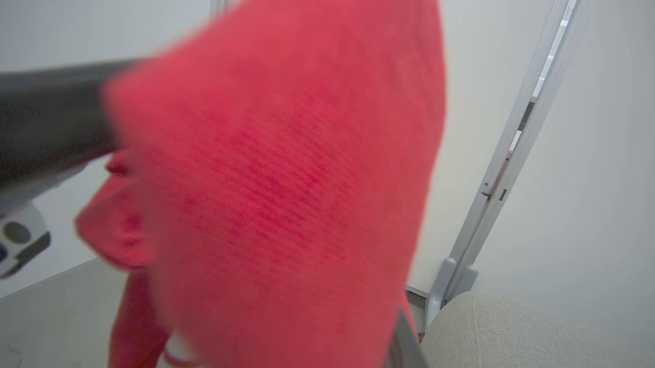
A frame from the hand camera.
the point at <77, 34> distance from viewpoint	20.9 inches
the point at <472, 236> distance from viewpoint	30.3 inches
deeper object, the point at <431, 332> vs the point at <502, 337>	the point at <431, 332>
